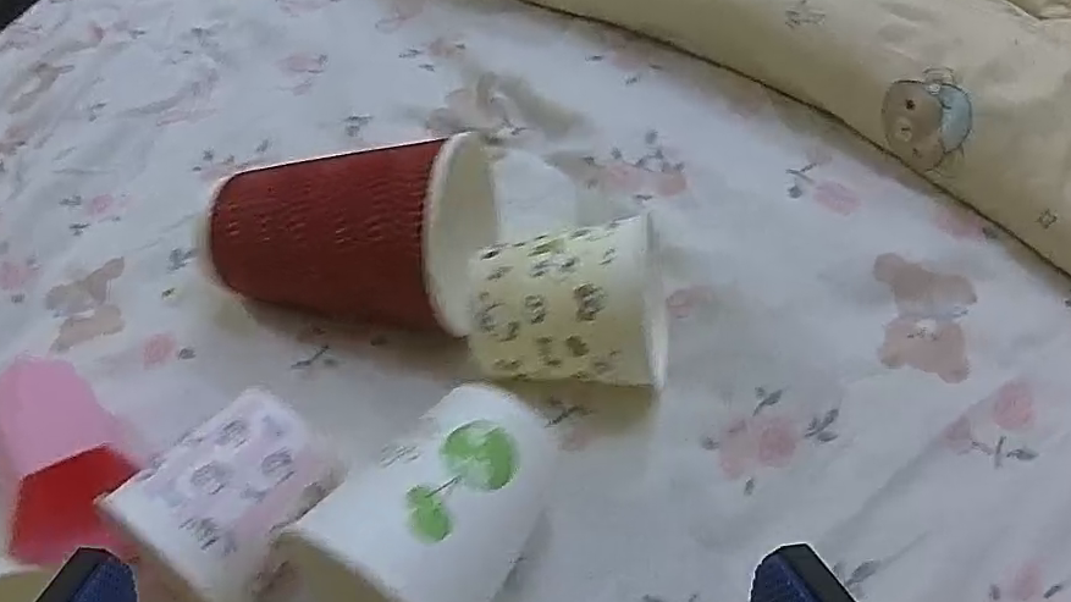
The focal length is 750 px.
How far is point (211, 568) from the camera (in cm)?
22.9
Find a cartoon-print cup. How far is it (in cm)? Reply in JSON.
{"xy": [421, 539], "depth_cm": 21.2}
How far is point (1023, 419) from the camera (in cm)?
23.3
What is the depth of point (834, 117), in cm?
35.2
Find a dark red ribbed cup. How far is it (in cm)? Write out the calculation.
Position in the image: (360, 236)
Edge pixels: (337, 319), (358, 151)
Size in pixels = sqrt((358 - 337)^2 + (319 - 151)^2) = 169 px
Actual size: about 7.3 cm
Depth = focal length * actual size / size in pixels = 750 * 7.3 / 169 = 32.4 cm
